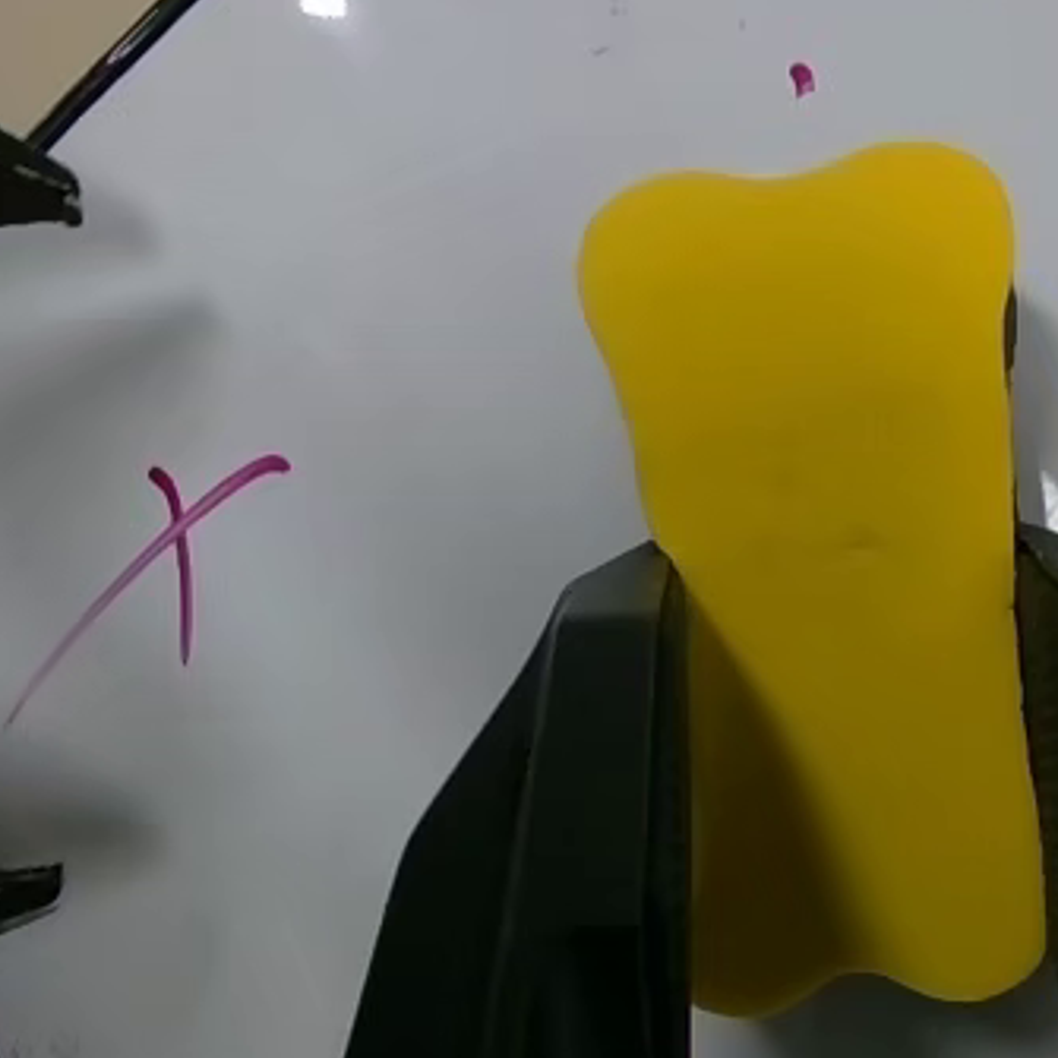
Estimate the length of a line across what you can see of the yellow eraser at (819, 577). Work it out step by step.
Actual span ≈ 6.1 cm
Edges: (790, 176), (848, 973)
Span in the image = sqrt((848 - 790)^2 + (973 - 176)^2) = 799 px
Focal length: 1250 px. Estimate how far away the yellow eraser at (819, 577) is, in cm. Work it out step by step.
Distance from the camera = focal length * actual span / span in the image = 1250 * 6.1 / 799 = 9.5 cm
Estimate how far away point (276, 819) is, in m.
0.132
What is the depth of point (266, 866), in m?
0.131
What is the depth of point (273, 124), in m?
0.158
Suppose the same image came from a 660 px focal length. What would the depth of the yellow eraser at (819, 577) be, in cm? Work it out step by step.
Distance from the camera = focal length * actual span / span in the image = 660 * 6.1 / 799 = 5.0 cm
